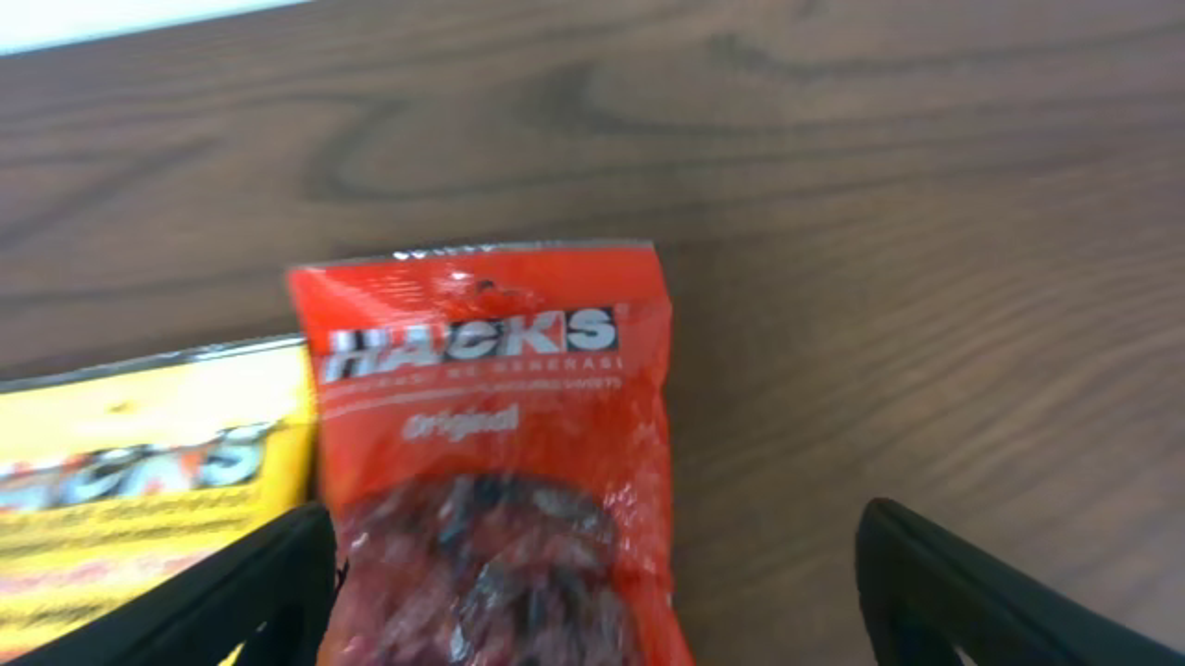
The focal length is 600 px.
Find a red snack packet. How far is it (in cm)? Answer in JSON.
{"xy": [491, 345], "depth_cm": 17.5}
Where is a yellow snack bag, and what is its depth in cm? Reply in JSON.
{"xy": [158, 443], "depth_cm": 16.8}
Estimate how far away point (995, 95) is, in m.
0.245
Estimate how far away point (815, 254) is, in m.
0.217
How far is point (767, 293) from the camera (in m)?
0.211
